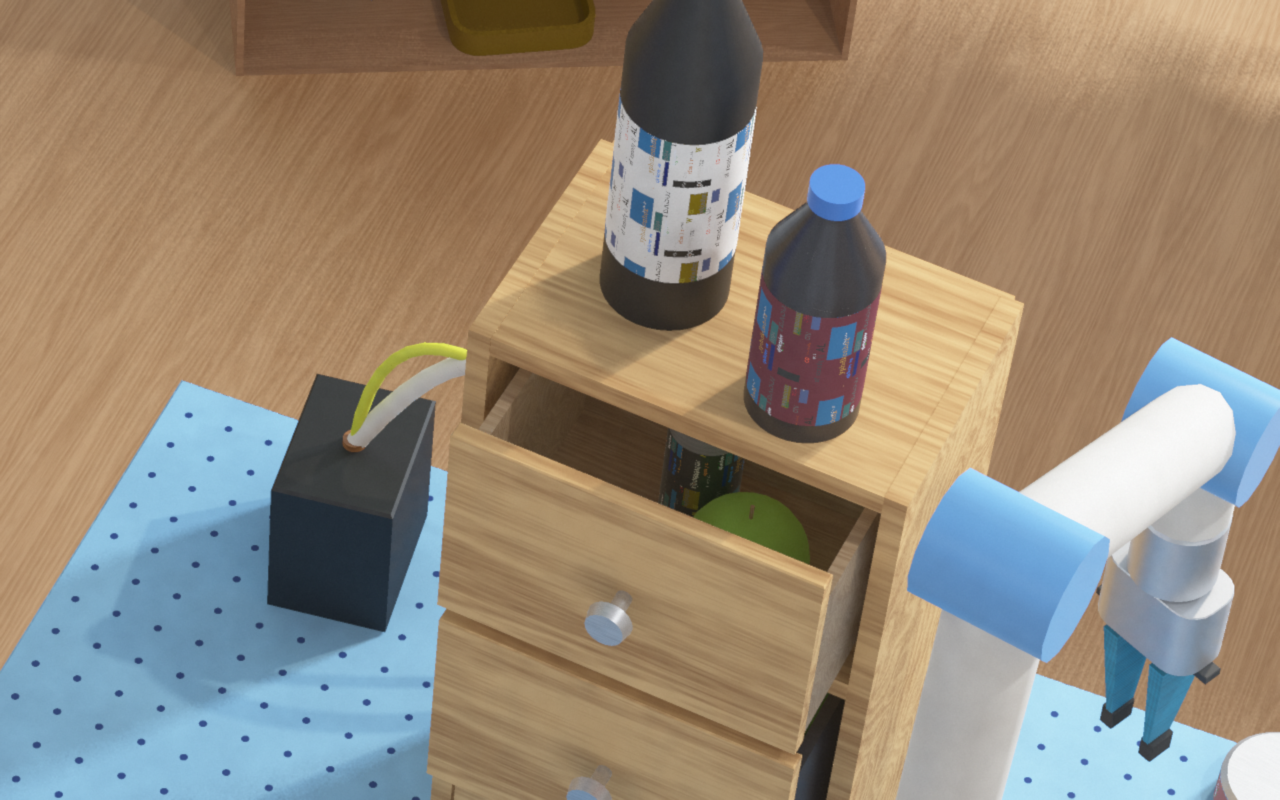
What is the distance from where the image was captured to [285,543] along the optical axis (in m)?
2.986

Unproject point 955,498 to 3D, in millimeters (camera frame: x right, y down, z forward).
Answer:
(147, 46, 2052)

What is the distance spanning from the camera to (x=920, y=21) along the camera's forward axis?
4686 mm

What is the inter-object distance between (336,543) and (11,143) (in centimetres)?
158.0

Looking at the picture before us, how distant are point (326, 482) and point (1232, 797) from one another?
0.643 meters

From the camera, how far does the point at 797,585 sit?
2440 mm

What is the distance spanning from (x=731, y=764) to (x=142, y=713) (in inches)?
21.54

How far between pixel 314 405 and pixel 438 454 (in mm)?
1223

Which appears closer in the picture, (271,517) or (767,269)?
(767,269)

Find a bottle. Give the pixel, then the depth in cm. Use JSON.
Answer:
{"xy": [816, 313], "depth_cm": 240.2}

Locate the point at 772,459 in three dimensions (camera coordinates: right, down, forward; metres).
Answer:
(0.074, 0.033, 2.479)

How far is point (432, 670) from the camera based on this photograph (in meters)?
3.014

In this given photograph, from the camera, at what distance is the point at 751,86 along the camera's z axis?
2.409m

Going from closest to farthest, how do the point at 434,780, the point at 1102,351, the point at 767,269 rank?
the point at 767,269, the point at 434,780, the point at 1102,351

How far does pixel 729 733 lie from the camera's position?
2.573 m

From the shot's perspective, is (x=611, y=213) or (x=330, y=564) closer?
(x=611, y=213)

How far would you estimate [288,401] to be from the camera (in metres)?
4.251

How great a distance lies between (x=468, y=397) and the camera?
8.391 ft
